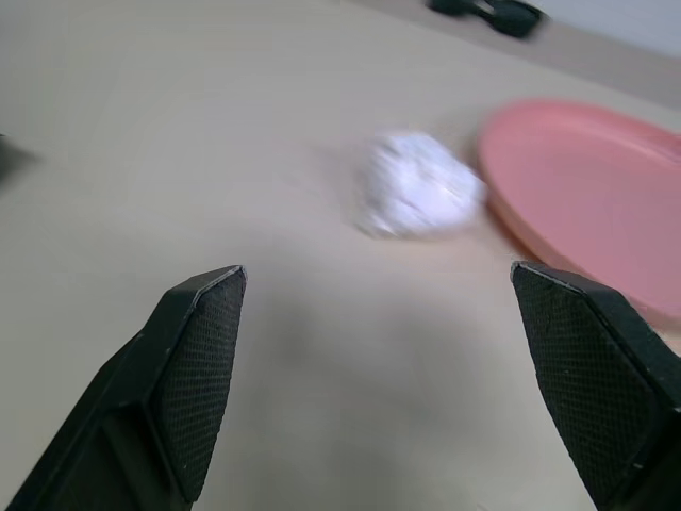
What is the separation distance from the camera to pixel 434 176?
0.658 feet

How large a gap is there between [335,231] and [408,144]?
2.35 inches

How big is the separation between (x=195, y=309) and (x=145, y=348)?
1.1cm

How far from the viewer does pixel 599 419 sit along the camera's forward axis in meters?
0.068

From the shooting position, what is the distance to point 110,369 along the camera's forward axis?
0.061 meters

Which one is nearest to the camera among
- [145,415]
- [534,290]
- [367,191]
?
[145,415]

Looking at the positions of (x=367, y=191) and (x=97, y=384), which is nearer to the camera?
(x=97, y=384)

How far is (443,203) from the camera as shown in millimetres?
204

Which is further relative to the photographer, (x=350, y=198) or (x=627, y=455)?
(x=350, y=198)

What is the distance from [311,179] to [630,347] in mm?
195

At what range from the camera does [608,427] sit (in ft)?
0.215

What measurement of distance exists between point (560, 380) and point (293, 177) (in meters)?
0.186

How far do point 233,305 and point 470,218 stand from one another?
0.570 ft

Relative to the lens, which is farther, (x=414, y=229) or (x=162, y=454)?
(x=414, y=229)

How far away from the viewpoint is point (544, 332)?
3.40 inches

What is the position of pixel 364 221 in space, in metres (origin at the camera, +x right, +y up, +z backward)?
(0.014, 0.017, -0.217)

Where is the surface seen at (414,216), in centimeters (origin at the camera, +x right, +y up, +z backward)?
(3.8, 1.8, -20.3)

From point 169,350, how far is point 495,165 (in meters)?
0.245

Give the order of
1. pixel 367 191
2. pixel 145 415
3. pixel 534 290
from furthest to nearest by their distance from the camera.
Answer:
pixel 367 191
pixel 534 290
pixel 145 415

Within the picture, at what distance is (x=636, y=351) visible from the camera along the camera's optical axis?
62mm

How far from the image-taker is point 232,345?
9.3cm

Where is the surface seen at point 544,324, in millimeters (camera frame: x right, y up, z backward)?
(43, -14, -86)

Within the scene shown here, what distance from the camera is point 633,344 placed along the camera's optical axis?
6.3cm
